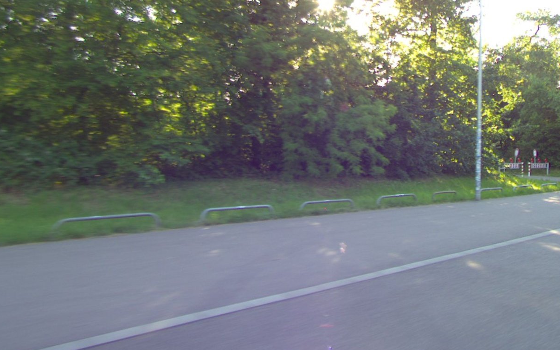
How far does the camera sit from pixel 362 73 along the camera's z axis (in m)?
19.7

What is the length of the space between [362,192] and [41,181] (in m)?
10.2

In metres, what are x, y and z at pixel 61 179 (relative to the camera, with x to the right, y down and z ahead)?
(-5.96, 0.11, 13.36)

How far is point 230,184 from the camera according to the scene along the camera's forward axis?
15.6 metres

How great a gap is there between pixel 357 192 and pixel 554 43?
1207 inches

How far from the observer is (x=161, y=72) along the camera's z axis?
1359cm

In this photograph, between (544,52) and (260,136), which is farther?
(544,52)

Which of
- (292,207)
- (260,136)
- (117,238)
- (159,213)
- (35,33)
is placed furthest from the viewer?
(260,136)

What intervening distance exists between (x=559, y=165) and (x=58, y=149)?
36262mm

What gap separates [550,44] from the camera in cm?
3734

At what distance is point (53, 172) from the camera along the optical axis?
12744mm

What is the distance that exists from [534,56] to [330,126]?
3052 cm

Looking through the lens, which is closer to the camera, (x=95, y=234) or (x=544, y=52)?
(x=95, y=234)

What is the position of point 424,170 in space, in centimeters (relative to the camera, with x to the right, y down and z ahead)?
(750, -22, 2323)

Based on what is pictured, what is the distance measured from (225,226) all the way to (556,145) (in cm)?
3416

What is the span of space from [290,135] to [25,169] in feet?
26.1

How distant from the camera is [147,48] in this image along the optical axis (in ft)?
50.1

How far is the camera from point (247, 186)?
51.2 ft

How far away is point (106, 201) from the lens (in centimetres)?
1246

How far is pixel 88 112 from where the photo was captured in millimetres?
15744

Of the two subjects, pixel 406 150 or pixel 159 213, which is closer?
pixel 159 213

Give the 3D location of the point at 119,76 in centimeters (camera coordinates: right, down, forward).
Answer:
(-424, -254, 1265)

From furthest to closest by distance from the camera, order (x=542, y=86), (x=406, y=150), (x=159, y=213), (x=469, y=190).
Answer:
(x=542, y=86), (x=406, y=150), (x=469, y=190), (x=159, y=213)
